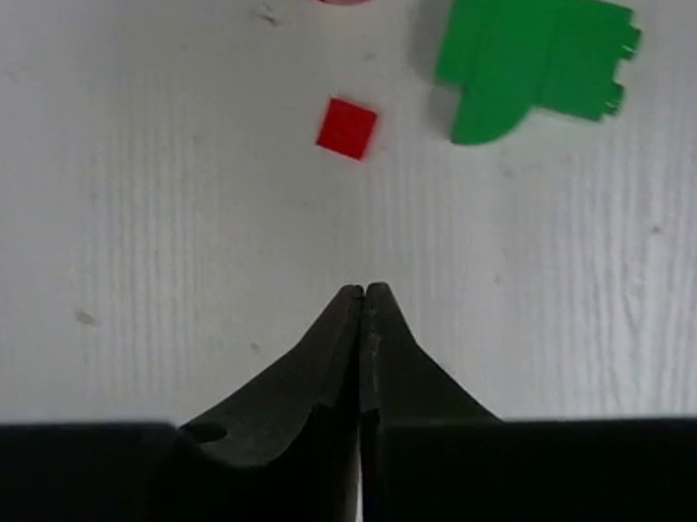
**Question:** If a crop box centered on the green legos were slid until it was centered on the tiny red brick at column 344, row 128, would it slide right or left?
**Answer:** left

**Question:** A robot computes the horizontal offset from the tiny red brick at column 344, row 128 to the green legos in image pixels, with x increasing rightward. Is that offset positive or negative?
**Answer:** positive

